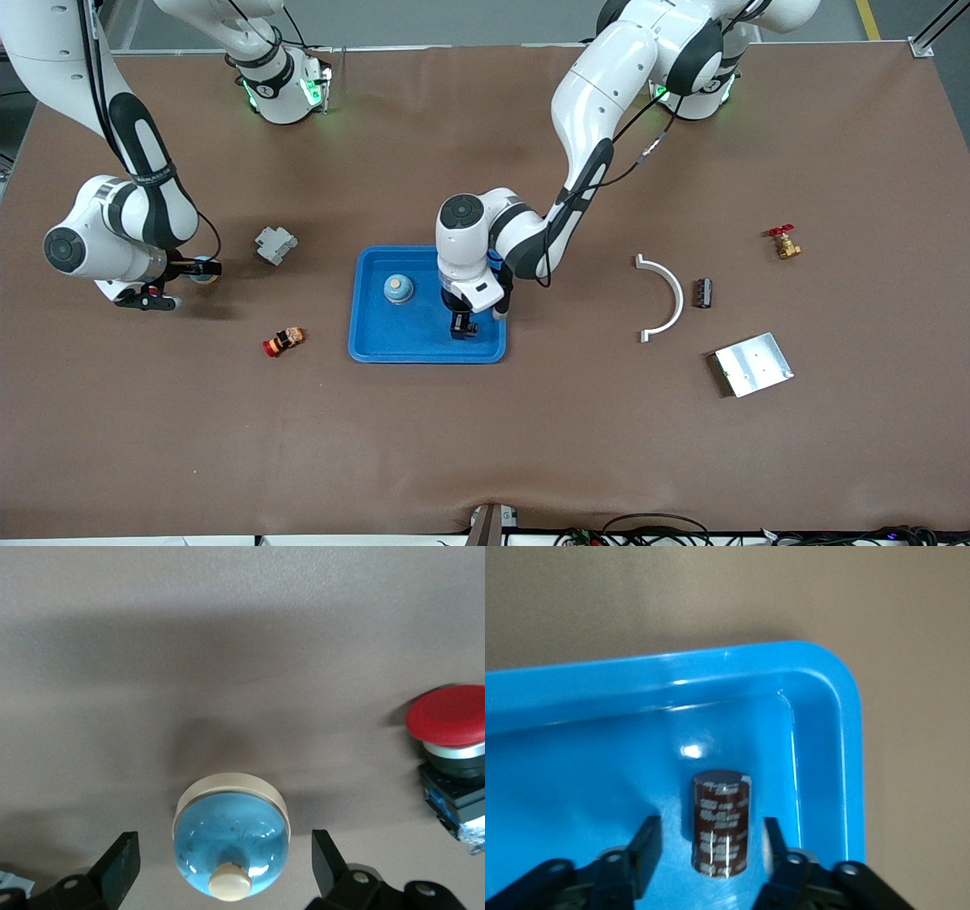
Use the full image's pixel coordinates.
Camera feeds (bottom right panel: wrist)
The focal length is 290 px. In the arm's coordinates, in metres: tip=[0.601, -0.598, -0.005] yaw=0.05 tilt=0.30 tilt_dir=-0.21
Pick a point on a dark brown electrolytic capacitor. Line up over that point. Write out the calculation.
Dark brown electrolytic capacitor: at (721, 824)
Going straight down, the gripper lands at: (711, 842)
Error right in the picture ≈ 0.000 m
Error up in the picture ≈ 0.022 m
Picture right, in the arm's axes = (cos(yaw), sin(yaw)) = (cos(0.05), sin(0.05)) = (0.999, 0.050)
Picture up, in the arm's axes = (-sin(yaw), cos(yaw)) = (-0.050, 0.999)
Move = error right * picture right + error up * picture up = 0.000 * (0.999, 0.050) + 0.022 * (-0.050, 0.999) = (-0.001, 0.022) m
New position = tip + move = (0.601, -0.598) + (-0.001, 0.022) = (0.600, -0.576) m
Length of the move = sqrt((-0.001)^2 + 0.022^2) = 0.022 m
Lined up before moving (within 0.02 m)? 0.022 >= 0.02, so no
